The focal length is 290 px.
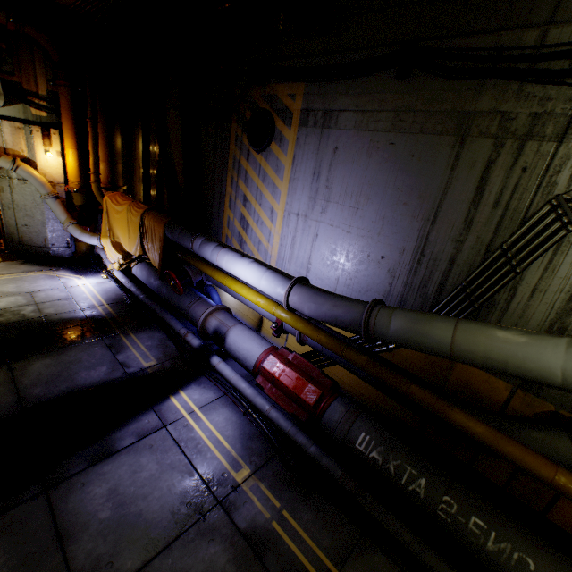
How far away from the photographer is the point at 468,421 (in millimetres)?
3332

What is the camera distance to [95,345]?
6102 millimetres

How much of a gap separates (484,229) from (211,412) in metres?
5.08

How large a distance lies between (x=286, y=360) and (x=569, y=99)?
5.15 metres

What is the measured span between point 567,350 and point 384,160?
11.0ft

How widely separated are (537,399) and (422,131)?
12.8ft

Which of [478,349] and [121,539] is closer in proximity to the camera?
[478,349]

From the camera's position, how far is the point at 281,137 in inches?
227

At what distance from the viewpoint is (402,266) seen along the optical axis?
4586 millimetres

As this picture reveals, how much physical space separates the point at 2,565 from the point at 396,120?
23.2ft

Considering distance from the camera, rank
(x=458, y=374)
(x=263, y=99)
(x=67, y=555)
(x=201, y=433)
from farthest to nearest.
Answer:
1. (x=263, y=99)
2. (x=201, y=433)
3. (x=458, y=374)
4. (x=67, y=555)

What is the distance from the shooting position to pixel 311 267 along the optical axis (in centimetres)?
583

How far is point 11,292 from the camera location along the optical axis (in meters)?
7.41

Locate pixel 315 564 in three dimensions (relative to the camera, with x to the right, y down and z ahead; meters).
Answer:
(0.34, 3.22, 3.30)

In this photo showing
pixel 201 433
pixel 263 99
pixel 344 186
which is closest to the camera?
pixel 201 433

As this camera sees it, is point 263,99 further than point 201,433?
Yes

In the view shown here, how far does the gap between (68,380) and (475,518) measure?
6483mm

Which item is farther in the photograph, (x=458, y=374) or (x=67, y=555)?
(x=458, y=374)

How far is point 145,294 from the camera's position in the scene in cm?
789

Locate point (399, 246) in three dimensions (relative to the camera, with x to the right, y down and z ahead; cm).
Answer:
(182, -63, 456)

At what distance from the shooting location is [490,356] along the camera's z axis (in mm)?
2924

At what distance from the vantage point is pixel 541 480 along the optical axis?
2934 mm

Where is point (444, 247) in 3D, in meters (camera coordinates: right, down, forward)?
(2.29, -0.56, 4.13)
